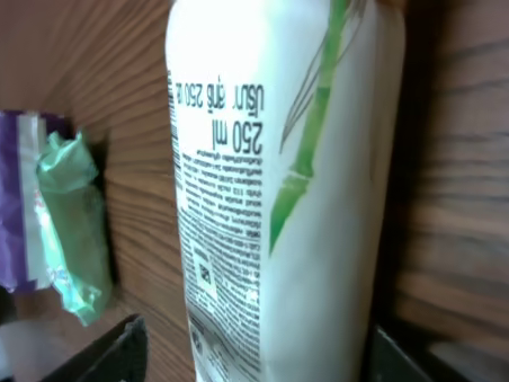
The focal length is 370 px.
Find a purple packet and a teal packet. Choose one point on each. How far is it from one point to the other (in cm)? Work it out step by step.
Purple packet: at (1, 220), depth: about 25.2 cm
Teal packet: at (71, 207), depth: about 22.3 cm
Offset in the image plane: about 6.4 cm
Depth offset = 25.2 - 22.3 = 2.9 cm
Total distance = sqrt(offset in the image plane^2 + depth offset^2) = sqrt(6.4^2 + 2.9^2) = 7.0 cm
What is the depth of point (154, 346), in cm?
19.6
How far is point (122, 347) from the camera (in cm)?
7.7
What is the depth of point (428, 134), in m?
0.081
